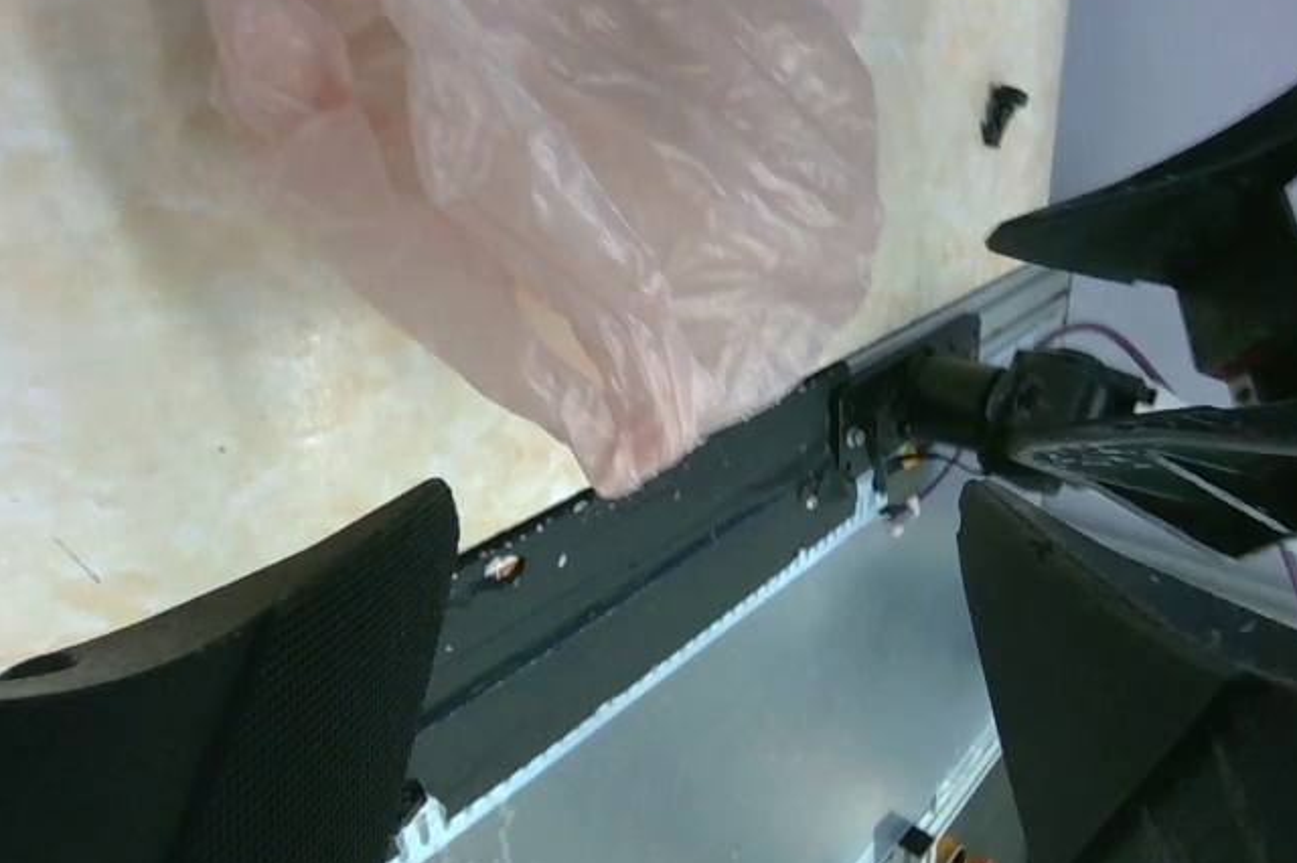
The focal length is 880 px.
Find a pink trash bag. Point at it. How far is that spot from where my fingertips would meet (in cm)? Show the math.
Where the fingertips would meet: at (707, 503), depth ≈ 14.9 cm
Pink trash bag: at (619, 140), depth ≈ 24.6 cm
Forward = object depth - fingertip depth = 24.6 - 14.9 = 9.7 cm
Right of the fingertips ≈ -2.5 cm
Down from the fingertips ≈ -8.9 cm
Straight-line distance = sqrt(forward^2 + right^2 + down^2) = sqrt(9.7^2 + (-2.5)^2 + (-8.9)^2) = 13.4 cm
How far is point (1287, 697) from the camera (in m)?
0.06
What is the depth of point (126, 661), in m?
0.07
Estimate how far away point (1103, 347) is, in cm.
84.7
